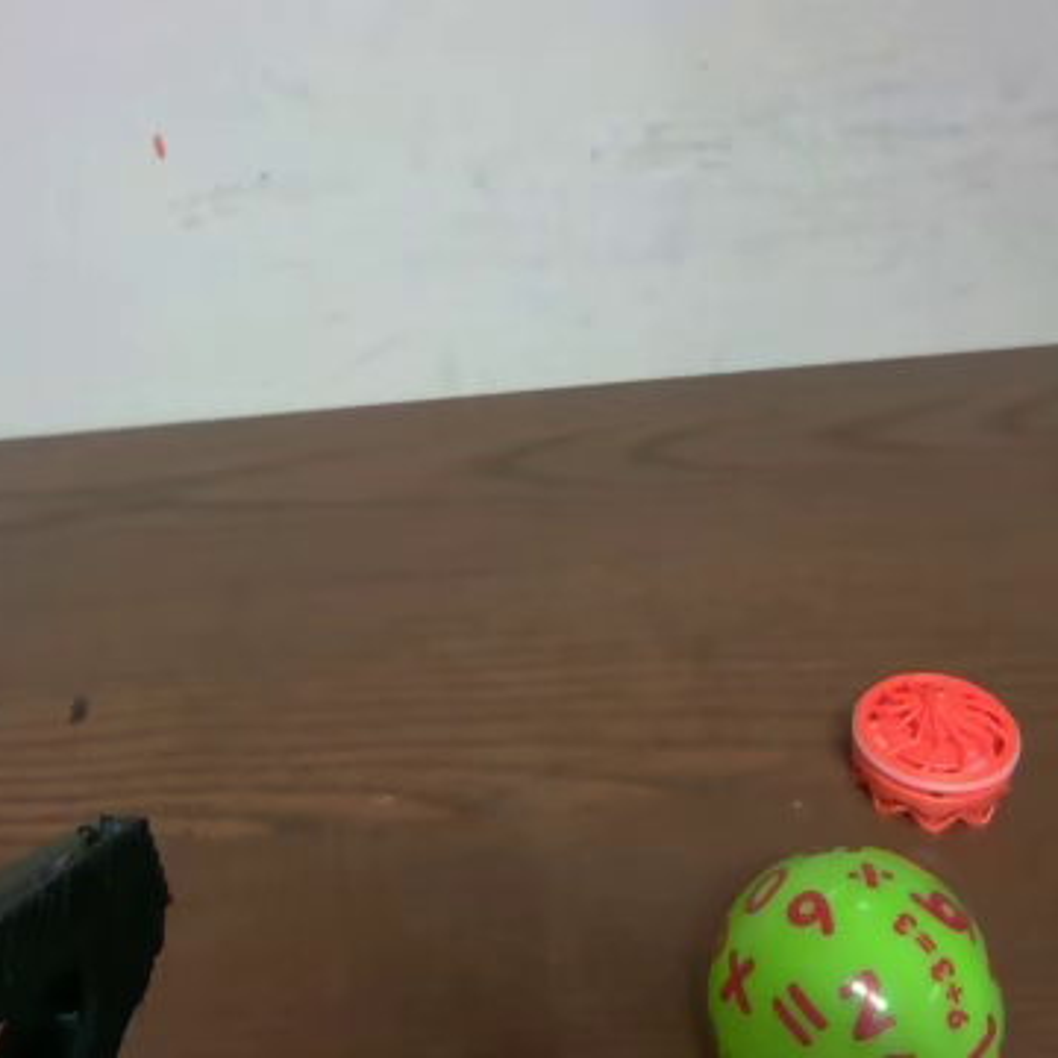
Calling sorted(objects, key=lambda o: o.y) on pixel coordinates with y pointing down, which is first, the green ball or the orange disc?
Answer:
The orange disc.
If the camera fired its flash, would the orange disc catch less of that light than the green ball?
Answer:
Yes.
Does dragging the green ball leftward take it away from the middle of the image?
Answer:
No.
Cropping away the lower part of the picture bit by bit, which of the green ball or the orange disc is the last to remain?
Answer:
The orange disc.
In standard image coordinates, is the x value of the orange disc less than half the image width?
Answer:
No.
